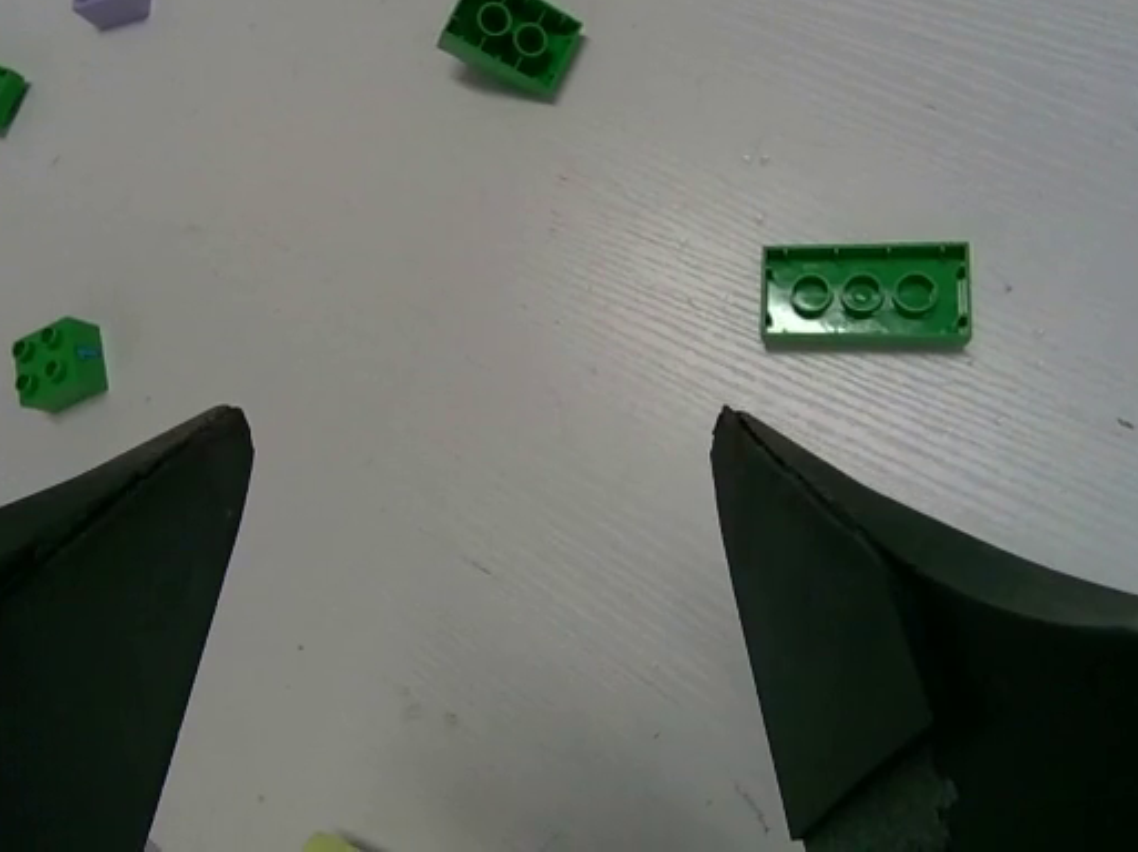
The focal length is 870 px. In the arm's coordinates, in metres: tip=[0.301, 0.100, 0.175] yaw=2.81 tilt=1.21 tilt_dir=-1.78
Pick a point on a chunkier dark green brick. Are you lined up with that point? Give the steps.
Chunkier dark green brick: at (513, 29)
Spot straight below the gripper: (651, 514)
Error right in the picture: about -0.043 m
Error up in the picture: about 0.187 m
Picture right, in the arm's axes = (cos(yaw), sin(yaw)) = (cos(2.81), sin(2.81)) = (-0.946, 0.326)
Picture up, in the arm's axes = (-sin(yaw), cos(yaw)) = (-0.326, -0.946)
Move = error right * picture right + error up * picture up = -0.043 * (-0.946, 0.326) + 0.187 * (-0.326, -0.946) = (-0.020, -0.191) m
New position = tip + move = (0.301, 0.100) + (-0.020, -0.191) = (0.281, -0.091) m
Distance to move = sqrt((-0.020)^2 + (-0.191)^2) = 0.192 m
Lined up (within 0.02 m)? 0.192 >= 0.02, so no
